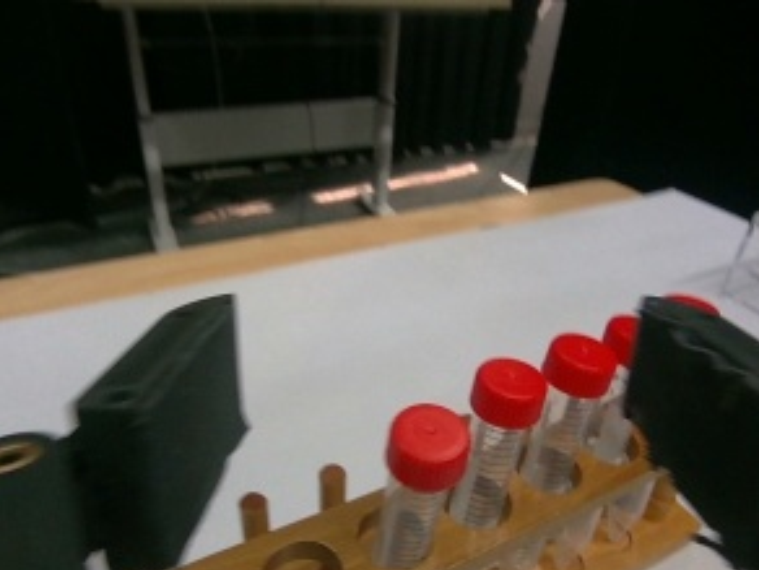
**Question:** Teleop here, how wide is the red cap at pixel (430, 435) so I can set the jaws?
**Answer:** 0.019 m.

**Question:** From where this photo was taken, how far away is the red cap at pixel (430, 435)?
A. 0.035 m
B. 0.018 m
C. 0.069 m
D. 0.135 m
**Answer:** D.

